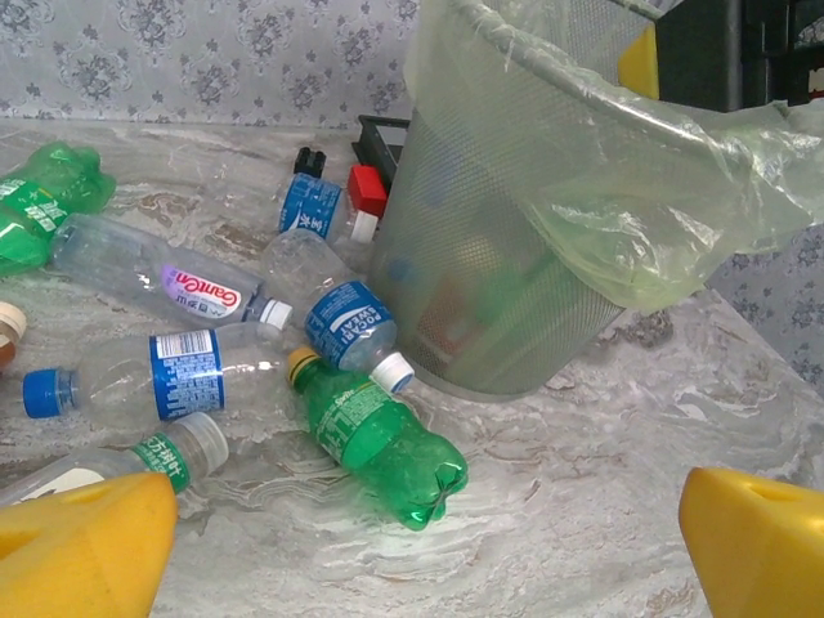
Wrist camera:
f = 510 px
### If the image were rotated 90 degrees counterclockwise, would the blue label seen at x=193, y=374 be above or below the green plastic bottle seen at x=383, y=438?
Below.

### Would moving the green plastic bottle seen at x=383, y=438 rightward in the camera view bring it horizontally closer to the blue label seen at x=193, y=374?
No.

